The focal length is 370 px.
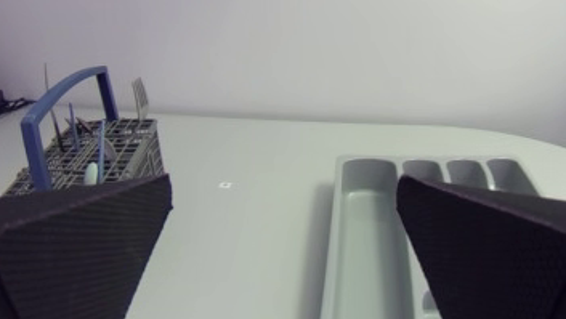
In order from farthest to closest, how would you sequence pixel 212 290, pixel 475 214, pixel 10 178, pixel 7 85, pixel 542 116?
pixel 7 85
pixel 542 116
pixel 10 178
pixel 212 290
pixel 475 214

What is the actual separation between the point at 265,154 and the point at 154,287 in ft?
1.12

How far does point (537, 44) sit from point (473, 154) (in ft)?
0.99

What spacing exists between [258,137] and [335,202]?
32.7 centimetres

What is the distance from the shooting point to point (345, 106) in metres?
0.77

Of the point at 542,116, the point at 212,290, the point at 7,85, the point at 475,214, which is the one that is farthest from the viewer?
the point at 7,85

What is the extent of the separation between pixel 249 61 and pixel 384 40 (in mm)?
289

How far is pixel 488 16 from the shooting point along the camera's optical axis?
617 millimetres

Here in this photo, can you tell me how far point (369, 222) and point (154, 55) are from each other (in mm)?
613

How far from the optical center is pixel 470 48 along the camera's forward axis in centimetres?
65.8

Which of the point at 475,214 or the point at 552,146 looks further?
the point at 552,146

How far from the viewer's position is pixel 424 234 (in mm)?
84

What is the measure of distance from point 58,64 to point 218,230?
0.75 meters

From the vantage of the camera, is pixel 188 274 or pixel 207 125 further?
pixel 207 125

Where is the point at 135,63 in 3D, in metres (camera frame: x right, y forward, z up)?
(-0.360, 0.812, 0.222)

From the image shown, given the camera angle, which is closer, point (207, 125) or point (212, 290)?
point (212, 290)

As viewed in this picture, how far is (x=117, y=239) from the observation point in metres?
0.07

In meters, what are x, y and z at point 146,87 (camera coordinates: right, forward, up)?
(-0.335, 0.837, 0.167)

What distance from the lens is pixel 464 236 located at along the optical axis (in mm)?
67

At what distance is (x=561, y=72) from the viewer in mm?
632

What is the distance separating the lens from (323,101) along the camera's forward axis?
0.78 metres

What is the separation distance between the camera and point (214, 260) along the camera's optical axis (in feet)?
1.40

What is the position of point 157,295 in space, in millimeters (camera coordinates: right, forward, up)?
(-137, 373, -158)
